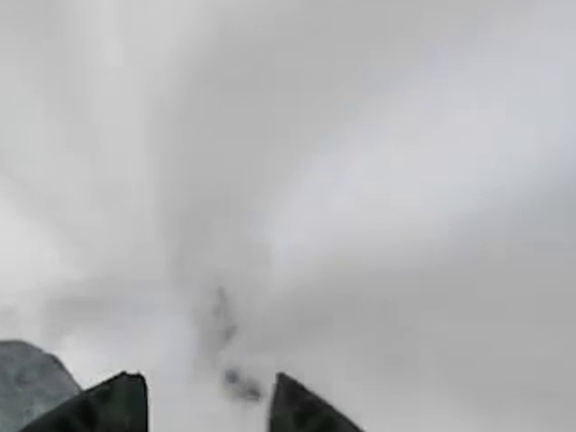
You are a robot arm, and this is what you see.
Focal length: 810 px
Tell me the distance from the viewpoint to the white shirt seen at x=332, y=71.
11.9 cm
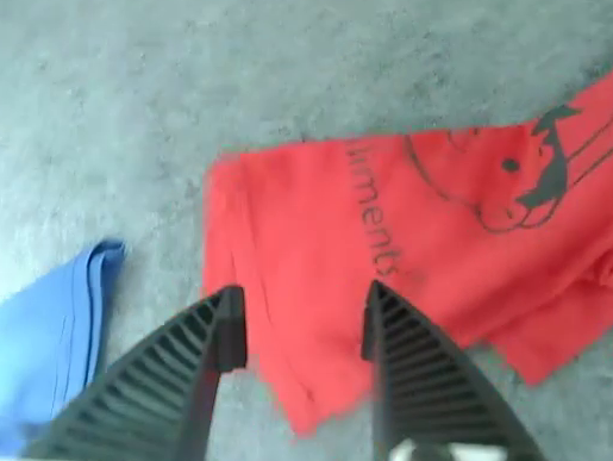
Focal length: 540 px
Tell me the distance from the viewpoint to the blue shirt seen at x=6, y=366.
30.9 cm
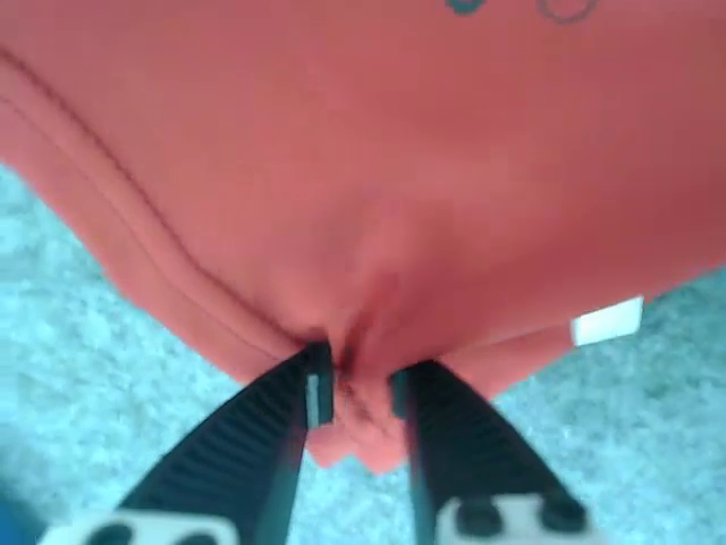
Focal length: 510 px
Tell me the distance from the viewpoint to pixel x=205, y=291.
11.3 cm
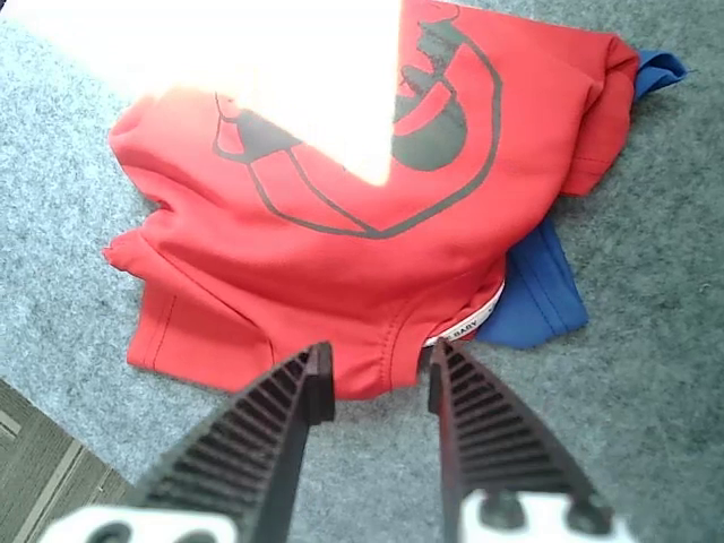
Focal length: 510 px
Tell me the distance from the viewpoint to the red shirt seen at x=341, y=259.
21.8 cm
